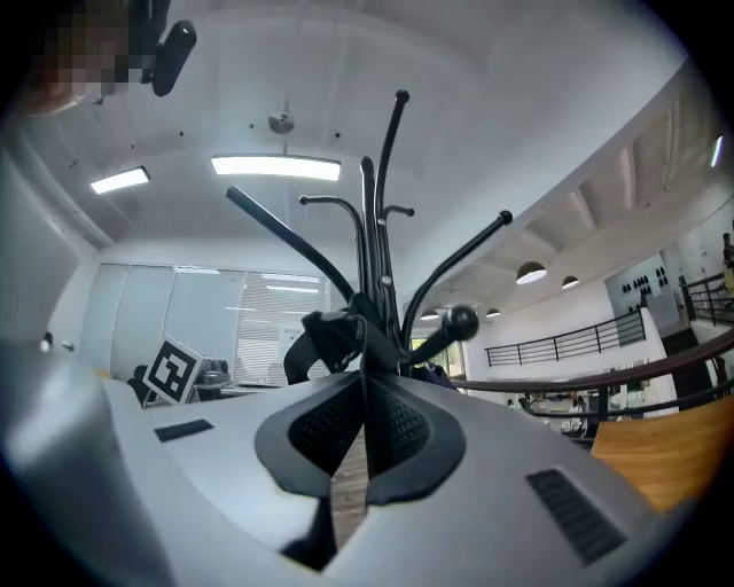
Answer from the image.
Is the rack near [369, 217] out past 0.5 m from the camera?
Nope.

Along the viewing direction, how far away is the spot at pixel [459, 235]? Reply in plain English.
The spot at pixel [459, 235] has a depth from the camera of 1.61 m.

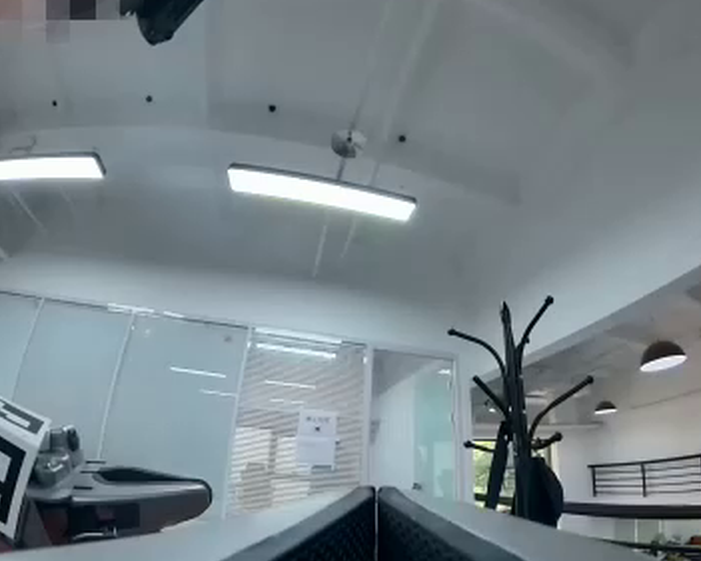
Is the rack near [510, 412] out past 1 m from the camera?
Nope.

Along the viewing direction, how far away is the spot at pixel [270, 214]? Reply in plain English.
The spot at pixel [270, 214] has a depth from the camera of 3.10 m.

